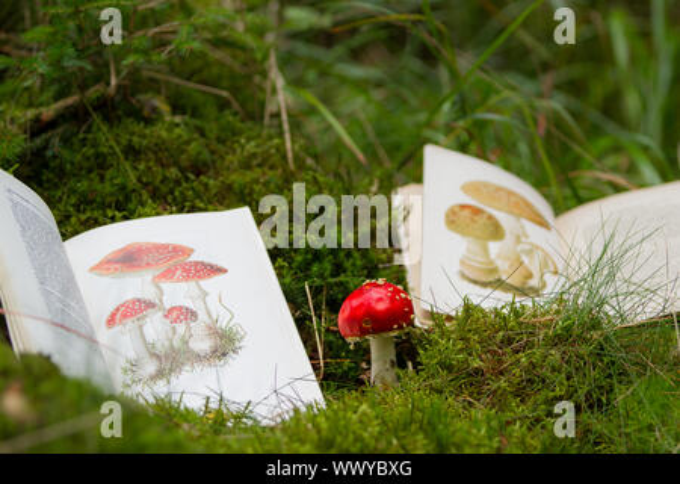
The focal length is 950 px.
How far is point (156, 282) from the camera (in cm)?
66.4
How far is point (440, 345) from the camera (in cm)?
64.1
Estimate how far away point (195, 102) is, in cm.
89.2
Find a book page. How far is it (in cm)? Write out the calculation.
Location: (195, 312)
Edge pixels: (86, 233), (322, 403)
Apparent size = sqrt((322 - 86)^2 + (403 - 233)^2) = 291 px
Physical size ≈ 19.9 cm
Depth = focal length * physical size / apparent size = 950 * 19.9 / 291 = 65.0 cm
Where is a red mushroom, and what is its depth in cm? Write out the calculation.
Location: (377, 324)
Edge pixels: (374, 282), (383, 386)
Apparent size = sqrt((383 - 374)^2 + (386 - 282)^2) = 104 px
Physical size ≈ 7.0 cm
Depth = focal length * physical size / apparent size = 950 * 7.0 / 104 = 63.9 cm
